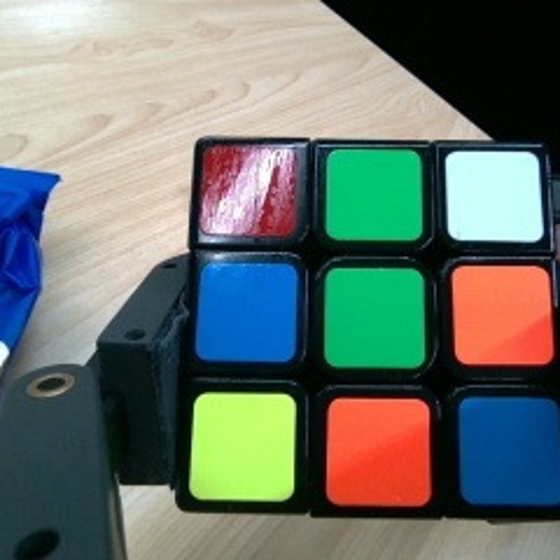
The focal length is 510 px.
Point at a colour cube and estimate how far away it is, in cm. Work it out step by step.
Location: (372, 393)
Endpoints: (371, 513), (376, 140)
Span in pixels = √((376 - 371)² + (513 - 140)²) = 373 px
Real span ≈ 6.3 cm
Depth = focal length × real span / span in pixels = 510 × 6.3 / 373 = 8.6 cm
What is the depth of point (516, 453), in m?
0.079
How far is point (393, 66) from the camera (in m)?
0.498
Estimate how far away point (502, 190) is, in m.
0.089
